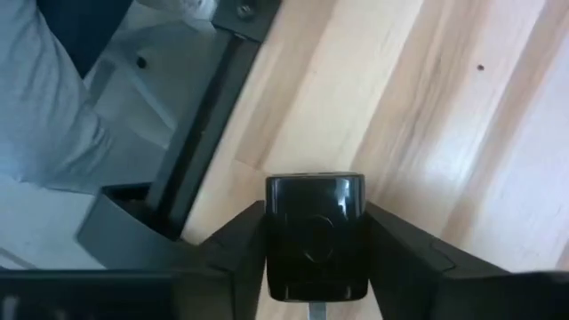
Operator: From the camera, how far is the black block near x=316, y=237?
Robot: 3.5 inches
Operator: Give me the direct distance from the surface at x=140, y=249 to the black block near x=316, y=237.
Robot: 3.0 inches
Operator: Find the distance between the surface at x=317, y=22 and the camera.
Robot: 4.7 inches
